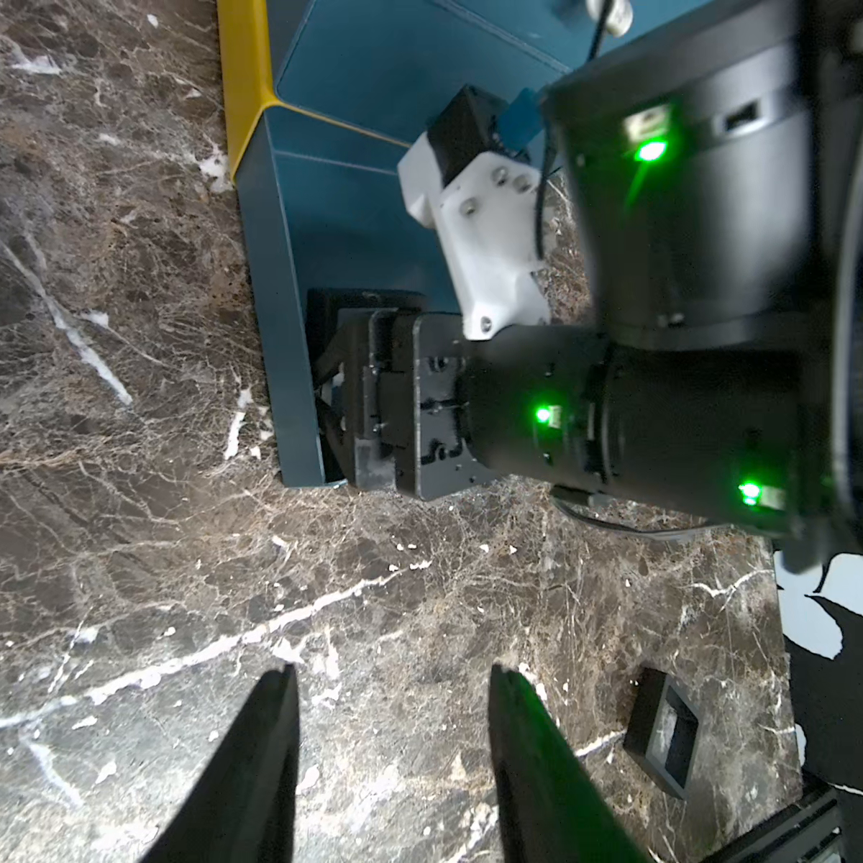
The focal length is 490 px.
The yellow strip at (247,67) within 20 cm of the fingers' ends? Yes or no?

no

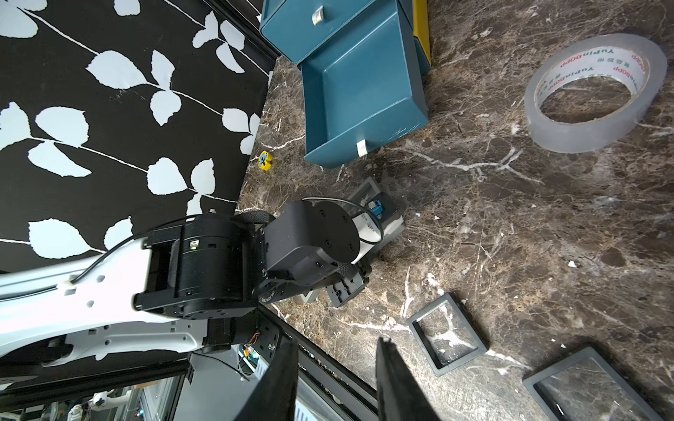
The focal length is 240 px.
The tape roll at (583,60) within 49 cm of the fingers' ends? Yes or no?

yes

